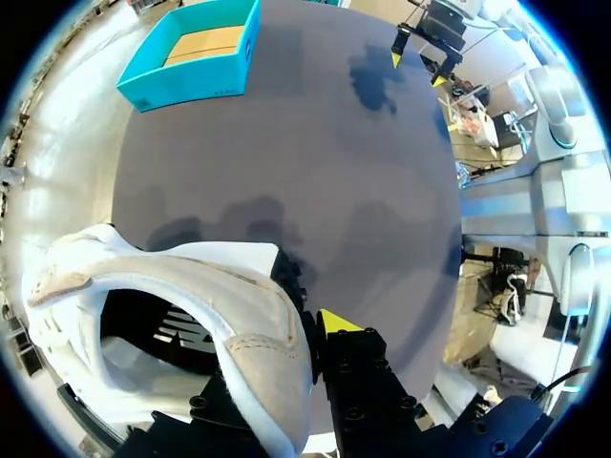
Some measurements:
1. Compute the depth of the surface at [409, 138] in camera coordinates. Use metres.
0.457
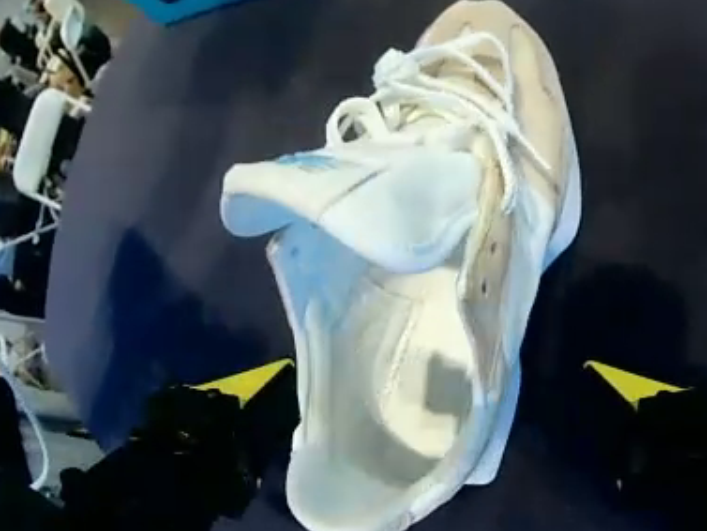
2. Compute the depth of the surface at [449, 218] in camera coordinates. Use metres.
0.106
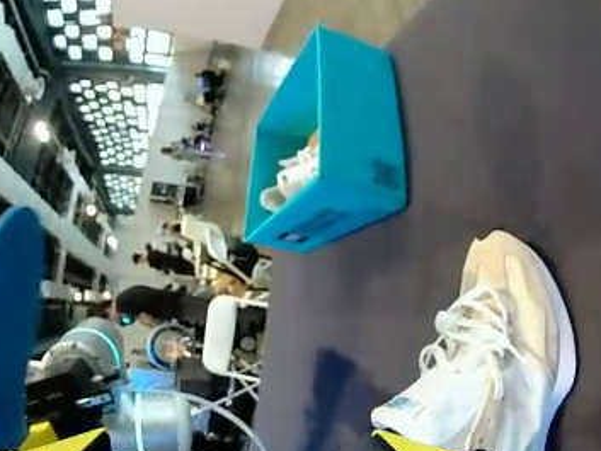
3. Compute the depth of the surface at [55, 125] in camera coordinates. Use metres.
6.177
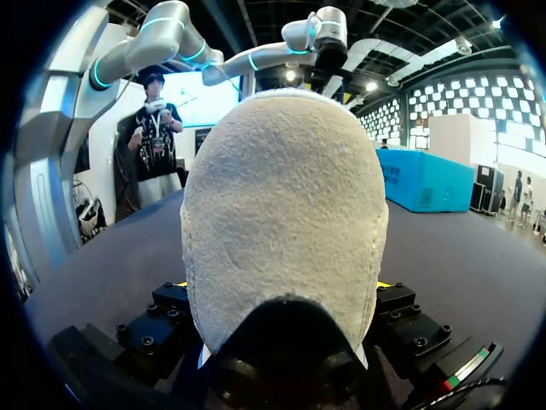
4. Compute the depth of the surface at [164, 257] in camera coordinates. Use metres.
0.170
